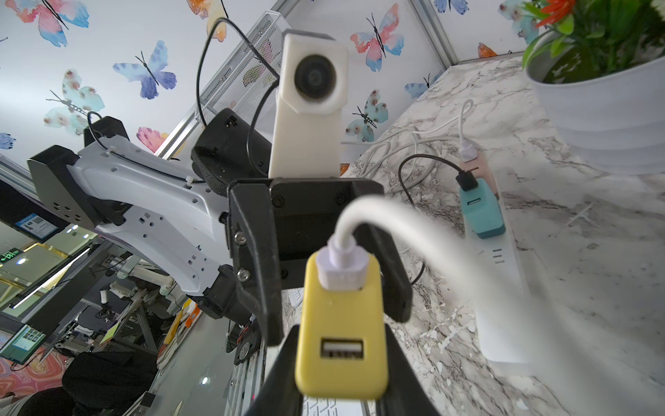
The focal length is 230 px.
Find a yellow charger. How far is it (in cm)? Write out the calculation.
Position in the image: (343, 357)
Opposite edges: (300, 323), (384, 328)
Apparent span = √((384 − 300)² + (328 − 323)²) = 84 px
Actual span ≈ 2.4 cm
Distance = focal length × actual span ÷ apparent span = 230 × 2.4 ÷ 84 = 6.6 cm
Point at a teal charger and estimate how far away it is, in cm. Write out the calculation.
Position in the image: (481, 210)
Opposite edges: (473, 188), (490, 236)
Apparent span = √((490 − 473)² + (236 − 188)²) = 51 px
Actual span ≈ 5.1 cm
Distance = focal length × actual span ÷ apparent span = 230 × 5.1 ÷ 51 = 23.0 cm
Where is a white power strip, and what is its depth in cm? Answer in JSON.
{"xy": [497, 250], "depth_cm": 23.2}
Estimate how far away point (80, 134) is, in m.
0.618
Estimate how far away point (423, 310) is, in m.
0.274
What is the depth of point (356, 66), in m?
0.666
